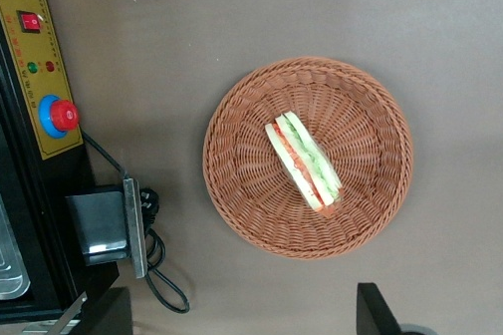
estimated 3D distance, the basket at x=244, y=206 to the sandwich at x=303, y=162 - 141 mm.
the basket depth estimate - 588 mm.
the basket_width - 292 mm.
